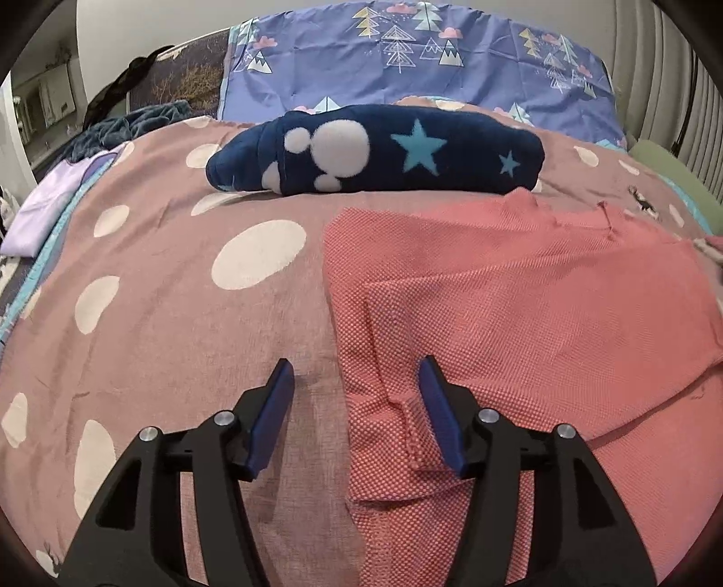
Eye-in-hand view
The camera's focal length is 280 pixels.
how far away is the dotted bedspread at pixel (181, 294) from the camera in this shot
Reply in plain English. Answer: From the viewpoint of this photo, the dotted bedspread at pixel (181, 294) is 160 millimetres away.
how far away is the coral-pink knit garment at pixel (520, 316) from the camera in this shot
Reply in plain English. Answer: From the viewpoint of this photo, the coral-pink knit garment at pixel (520, 316) is 125 millimetres away.
how far away is the blue tree-print pillow at pixel (407, 59) from the camera in this shot
Reply in plain English. Answer: From the viewpoint of this photo, the blue tree-print pillow at pixel (407, 59) is 609 millimetres away.
how far away is the point at (169, 132) from the camera in this shot
Reply in plain English. Answer: From the viewpoint of this photo, the point at (169, 132) is 386 millimetres away.
how far away is the point at (340, 183) from the camera in this shot
Reply in plain English. Answer: From the viewpoint of this photo, the point at (340, 183) is 269 millimetres away.
how far away is the point at (554, 305) from the camera in this shot
Reply in plain English. Answer: From the viewpoint of this photo, the point at (554, 305) is 130 millimetres away.
